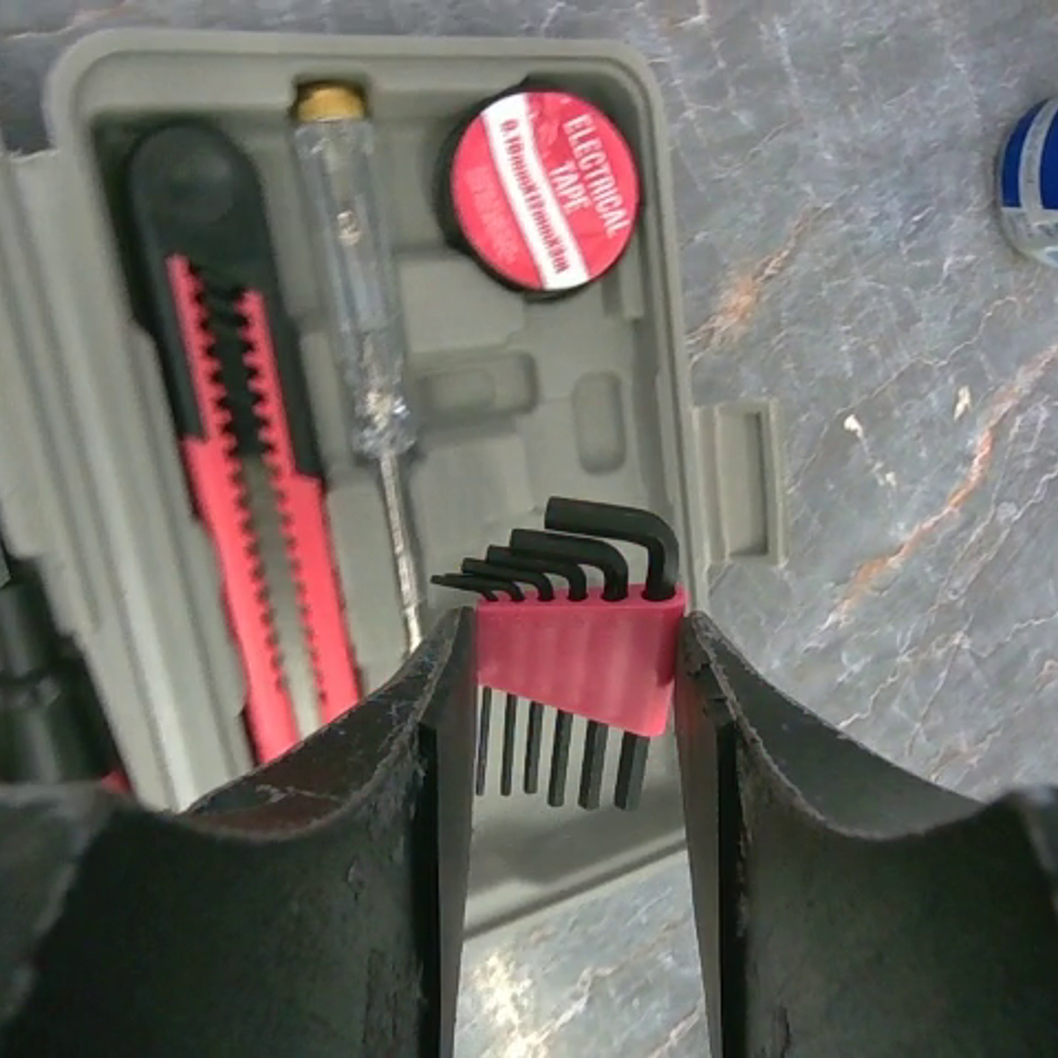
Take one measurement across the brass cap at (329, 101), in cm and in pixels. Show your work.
Physical span ≈ 1.3 cm
Edge pixels: (296, 101), (364, 101)
Apparent span = 364 − 296 = 68 px
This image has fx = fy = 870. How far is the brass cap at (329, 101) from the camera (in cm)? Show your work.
Depth = focal length × physical span / apparent span = 870 × 1.3 / 68 = 16.6 cm
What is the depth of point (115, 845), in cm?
3.7
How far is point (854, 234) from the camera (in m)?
0.25
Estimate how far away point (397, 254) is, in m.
0.19
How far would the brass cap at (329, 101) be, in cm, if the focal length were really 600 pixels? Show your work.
Depth = focal length × physical span / apparent span = 600 × 1.3 / 68 = 11.5 cm
